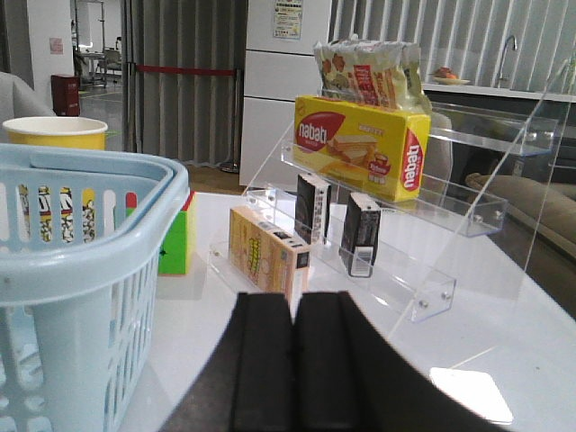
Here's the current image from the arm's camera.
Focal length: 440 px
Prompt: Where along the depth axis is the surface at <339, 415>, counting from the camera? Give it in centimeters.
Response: 7.5 cm

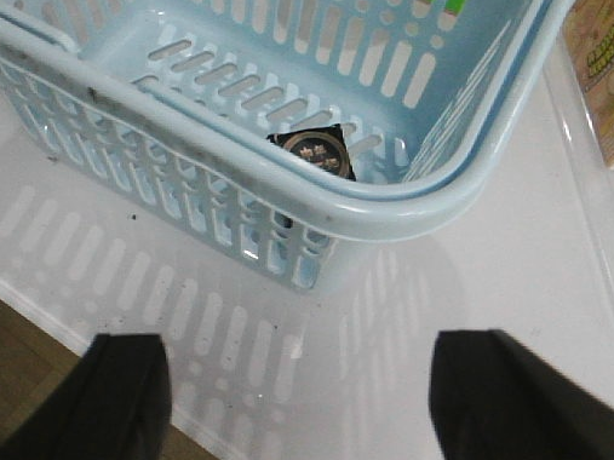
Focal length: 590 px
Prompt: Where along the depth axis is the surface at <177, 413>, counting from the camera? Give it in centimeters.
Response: 36.0 cm

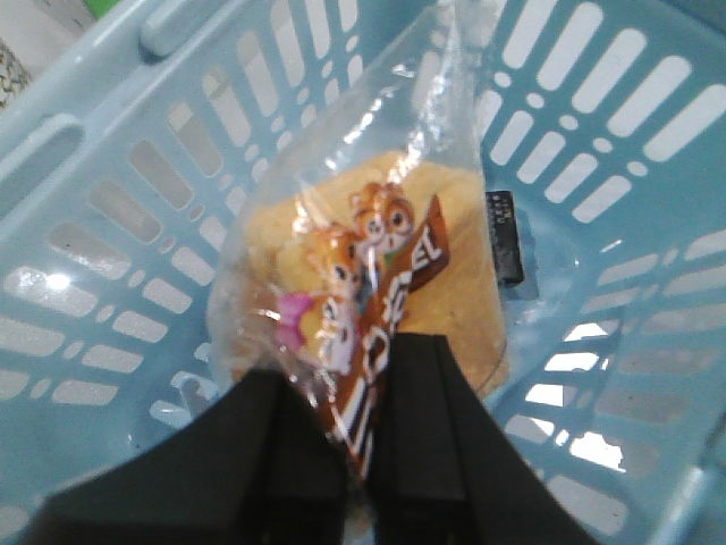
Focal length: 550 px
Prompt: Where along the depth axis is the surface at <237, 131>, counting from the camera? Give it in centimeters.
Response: 23.9 cm

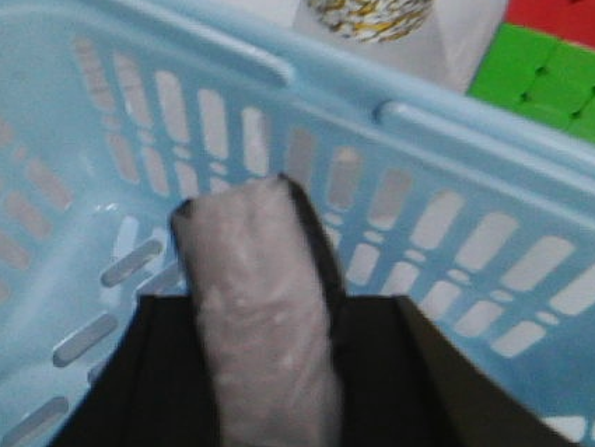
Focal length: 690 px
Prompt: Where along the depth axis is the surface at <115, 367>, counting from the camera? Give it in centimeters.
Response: 9.6 cm

